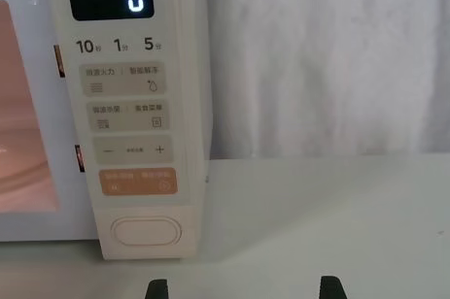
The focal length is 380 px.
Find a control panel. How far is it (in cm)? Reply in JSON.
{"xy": [124, 93], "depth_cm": 26.2}
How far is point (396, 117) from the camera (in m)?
0.589
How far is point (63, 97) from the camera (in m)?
0.266
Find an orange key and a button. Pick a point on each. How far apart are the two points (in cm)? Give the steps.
Orange key: at (139, 184), depth: about 29.2 cm
Button: at (146, 232), depth: about 31.0 cm
Difference across the image: about 4.0 cm
Depth difference = 31.0 - 29.2 = 1.8 cm
Straight-line distance = sqrt(difference across the image^2 + depth difference^2) = sqrt(4.0^2 + 1.8^2) = 4.4 cm
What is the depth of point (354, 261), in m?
0.335
